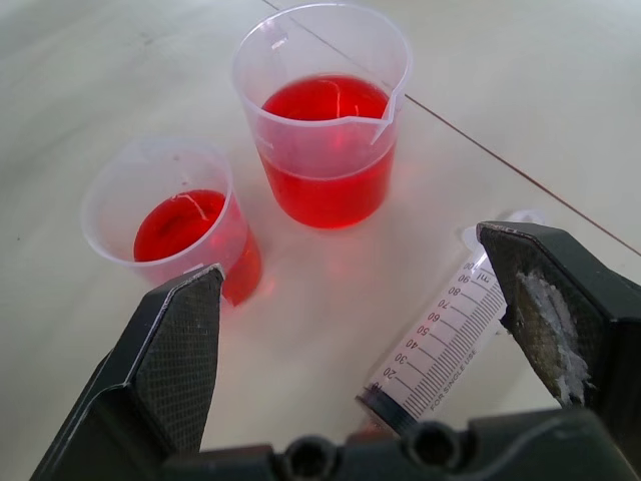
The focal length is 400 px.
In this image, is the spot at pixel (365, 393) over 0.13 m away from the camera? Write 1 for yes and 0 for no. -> 1
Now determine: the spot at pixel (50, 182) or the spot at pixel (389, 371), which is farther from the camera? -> The spot at pixel (50, 182) lies farther out.
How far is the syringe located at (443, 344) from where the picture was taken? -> Estimated at 0.223 m.
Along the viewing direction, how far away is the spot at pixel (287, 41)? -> Looks like 0.232 m.
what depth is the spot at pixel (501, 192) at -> Roughly 0.280 m from the viewpoint.
